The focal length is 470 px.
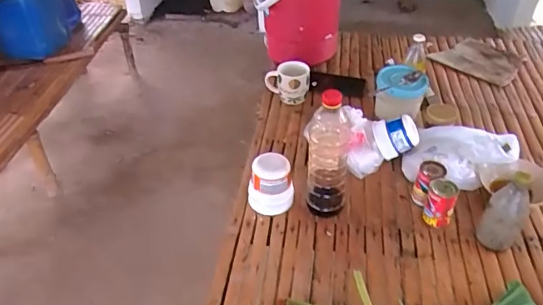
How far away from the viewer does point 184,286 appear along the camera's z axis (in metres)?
1.86

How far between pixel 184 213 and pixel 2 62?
1.08m

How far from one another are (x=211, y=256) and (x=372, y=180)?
1132 mm

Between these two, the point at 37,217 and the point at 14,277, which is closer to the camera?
the point at 14,277

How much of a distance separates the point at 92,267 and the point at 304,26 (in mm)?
1289

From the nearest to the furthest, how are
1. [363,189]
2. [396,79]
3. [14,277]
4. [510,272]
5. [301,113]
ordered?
[510,272] → [363,189] → [396,79] → [301,113] → [14,277]

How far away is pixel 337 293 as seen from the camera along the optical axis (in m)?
0.81

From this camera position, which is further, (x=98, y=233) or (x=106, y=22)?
(x=106, y=22)

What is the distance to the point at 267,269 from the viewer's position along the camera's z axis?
87.0 cm

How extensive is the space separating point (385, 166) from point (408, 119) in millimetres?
118

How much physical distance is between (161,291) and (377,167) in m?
1.15

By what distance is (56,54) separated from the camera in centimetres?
214.0

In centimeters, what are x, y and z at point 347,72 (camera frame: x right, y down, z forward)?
(23.7, -25.0, 145.1)

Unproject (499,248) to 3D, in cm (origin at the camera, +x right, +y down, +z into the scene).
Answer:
(42.5, 18.0, 87.0)

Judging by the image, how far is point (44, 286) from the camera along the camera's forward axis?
1777 mm

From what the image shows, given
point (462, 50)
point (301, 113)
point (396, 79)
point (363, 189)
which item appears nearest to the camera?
point (363, 189)

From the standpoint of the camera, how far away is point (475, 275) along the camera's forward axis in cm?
83.3

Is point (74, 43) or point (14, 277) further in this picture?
point (74, 43)

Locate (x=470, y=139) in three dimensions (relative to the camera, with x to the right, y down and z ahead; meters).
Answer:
(0.426, -0.028, 0.995)

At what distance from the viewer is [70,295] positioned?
175.8cm

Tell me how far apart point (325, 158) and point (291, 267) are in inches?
8.56

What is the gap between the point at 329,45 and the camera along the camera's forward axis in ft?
4.49

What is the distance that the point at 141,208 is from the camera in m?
2.16
